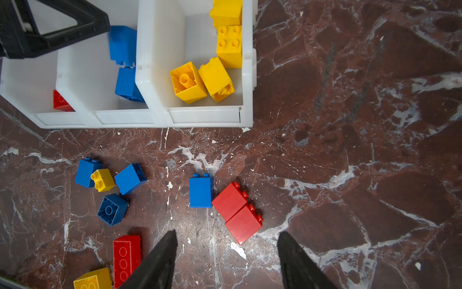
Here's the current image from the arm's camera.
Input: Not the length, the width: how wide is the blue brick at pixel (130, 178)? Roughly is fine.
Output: 42 mm
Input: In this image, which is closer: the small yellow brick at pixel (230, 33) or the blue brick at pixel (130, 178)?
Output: the small yellow brick
